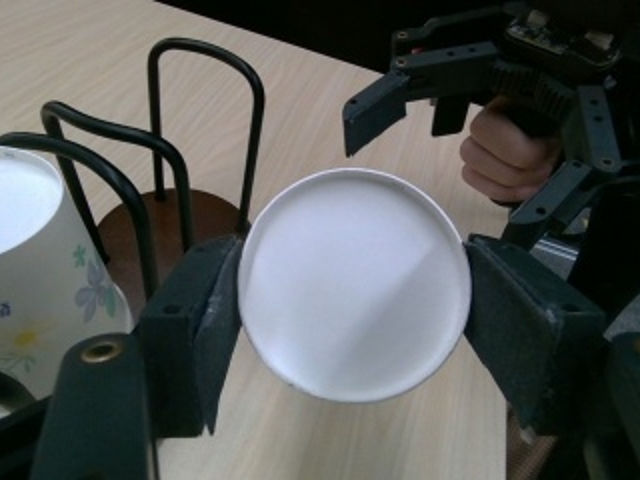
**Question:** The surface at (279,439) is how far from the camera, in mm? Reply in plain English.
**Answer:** Looking through the camera, the surface at (279,439) is about 227 millimeters away.

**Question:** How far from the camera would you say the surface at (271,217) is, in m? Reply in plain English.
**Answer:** The surface at (271,217) sits 0.094 meters from the camera.

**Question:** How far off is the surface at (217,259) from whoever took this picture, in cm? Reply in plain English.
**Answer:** The surface at (217,259) has a depth from the camera of 8.9 centimeters.

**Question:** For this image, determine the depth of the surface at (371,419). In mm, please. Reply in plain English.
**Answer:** The distance from the camera to the surface at (371,419) is 243 millimeters.

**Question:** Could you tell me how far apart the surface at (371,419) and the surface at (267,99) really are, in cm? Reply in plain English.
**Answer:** The direct distance between the surface at (371,419) and the surface at (267,99) works out to 32.7 centimeters.

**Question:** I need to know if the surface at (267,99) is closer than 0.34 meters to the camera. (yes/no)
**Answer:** No

